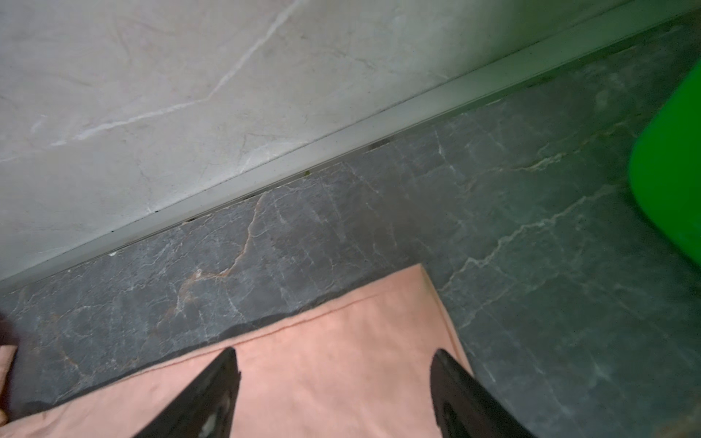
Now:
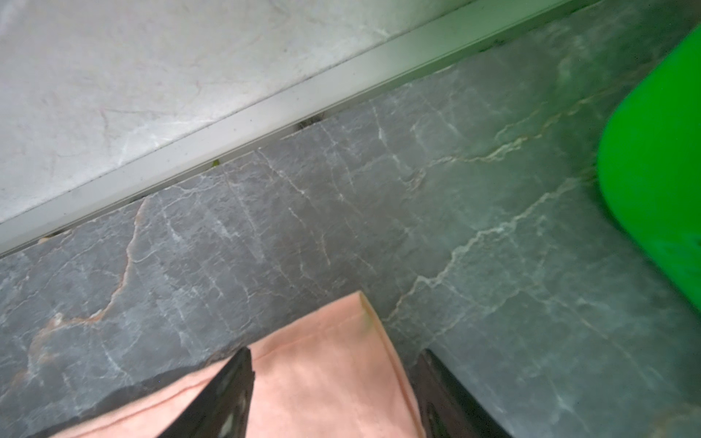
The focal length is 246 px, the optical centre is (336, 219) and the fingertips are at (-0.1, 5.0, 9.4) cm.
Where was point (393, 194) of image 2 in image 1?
[449, 195]
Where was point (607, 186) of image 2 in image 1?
[637, 190]
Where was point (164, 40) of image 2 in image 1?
[295, 89]
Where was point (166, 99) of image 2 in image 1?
[284, 126]
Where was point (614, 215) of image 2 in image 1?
[647, 216]
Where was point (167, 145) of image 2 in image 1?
[275, 159]
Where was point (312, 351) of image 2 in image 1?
[379, 308]
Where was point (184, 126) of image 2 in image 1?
[289, 145]
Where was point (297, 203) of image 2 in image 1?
[373, 199]
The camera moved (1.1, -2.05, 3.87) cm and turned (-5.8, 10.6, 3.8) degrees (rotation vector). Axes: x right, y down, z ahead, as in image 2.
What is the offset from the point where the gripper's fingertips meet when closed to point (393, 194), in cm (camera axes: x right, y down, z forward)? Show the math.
Same point in image 1: (449, 195)
Lens distortion: small
Without the rotation = (449, 195) rotated by (5.8, -10.6, -3.8) degrees = (396, 166)
Disparity in y = 166 - 194 = -28 px
Pixels from centre = 166 - 219 = -53 px
Depth = (focal length * move down - pixels from centre * move ahead) / disparity = (246 * (-2.05) - (-53) * 3.87) / (-28) = (-504.3 - (-205.11)) / (-28) = -299.19 / (-28) = 10.7 cm
Right of the camera = (x - centre x) * depth / focal length = (393 - 336) * 10.7 / 246 = 2.5 cm
Down from the camera = (y - centre y) * depth / focal length = (194 - 219) * 10.7 / 246 = -1.1 cm
From the fingertips = (right, down, depth) - fingertips = (2.5, -1.1, 10.7) - (-0.1, 5.0, 9.4) = (2.6, -6.1, 1.3) cm
Between the fingers? no
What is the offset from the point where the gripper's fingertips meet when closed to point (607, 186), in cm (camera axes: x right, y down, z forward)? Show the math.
Same point in image 1: (637, 190)
Lens distortion: small
Without the rotation = (637, 190) rotated by (5.8, -10.6, -3.8) degrees = (545, 156)
Disparity in x = 545 - 607 = -62 px
Pixels from centre = 545 - 336 = 209 px
Depth = (focal length * move right - pixels from centre * move ahead) / disparity = (246 * 1.1 - 209 * 3.87) / (-62) = (270.6 - 808.83) / (-62) = -538.23 / (-62) = 8.7 cm
Right of the camera = (x - centre x) * depth / focal length = (607 - 336) * 8.7 / 246 = 9.6 cm
Down from the camera = (y - centre y) * depth / focal length = (186 - 219) * 8.7 / 246 = -1.2 cm
From the fingertips = (right, down, depth) - fingertips = (9.6, -1.2, 8.7) - (-0.1, 5.0, 9.4) = (9.7, -6.2, -0.7) cm
Between the fingers? no
